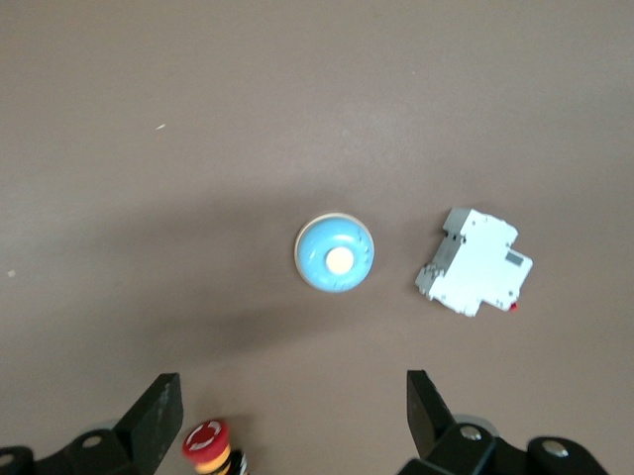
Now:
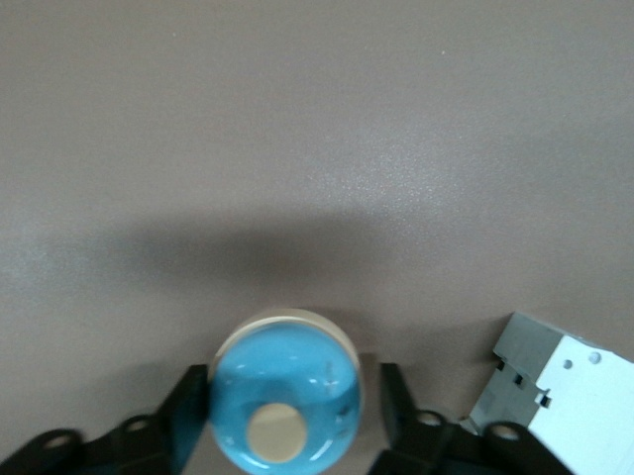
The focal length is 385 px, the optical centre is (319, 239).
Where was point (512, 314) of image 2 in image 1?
[451, 208]
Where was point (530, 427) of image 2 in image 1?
[457, 253]
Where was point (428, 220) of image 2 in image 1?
[407, 161]
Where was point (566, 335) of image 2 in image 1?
[472, 210]
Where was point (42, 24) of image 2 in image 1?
[195, 61]
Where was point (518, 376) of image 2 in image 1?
[454, 236]
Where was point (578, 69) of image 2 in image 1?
[480, 79]
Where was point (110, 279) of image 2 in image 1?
[240, 201]
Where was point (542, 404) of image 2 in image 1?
[462, 242]
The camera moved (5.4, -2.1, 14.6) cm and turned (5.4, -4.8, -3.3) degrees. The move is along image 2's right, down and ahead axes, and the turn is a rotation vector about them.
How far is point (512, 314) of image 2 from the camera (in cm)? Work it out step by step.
Same point in image 1: (451, 208)
Lens distortion: small
With the camera's turn undone = (451, 208) rotated by (-5.4, 4.8, 3.3) degrees = (488, 253)
Parallax in y = 253 - 314 = -61 px
Pixels from centre = 253 - 239 = 14 px
Depth = (focal length * move down - pixels from centre * move ahead) / parallax = (385 * (-2.1) - 14 * 14.6) / (-61) = (-808.5 - 204.4) / (-61) = -1012.9 / (-61) = 16.6 cm
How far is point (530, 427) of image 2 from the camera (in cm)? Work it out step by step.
Same point in image 1: (457, 253)
Lens distortion: small
With the camera's turn undone = (457, 253) rotated by (-5.4, 4.8, 3.3) degrees = (494, 300)
Parallax in y = 300 - 427 = -127 px
Pixels from centre = 300 - 239 = 61 px
Depth = (focal length * move down - pixels from centre * move ahead) / parallax = (385 * (-2.1) - 61 * 14.6) / (-127) = (-808.5 - 890.6) / (-127) = -1699.1 / (-127) = 13.4 cm
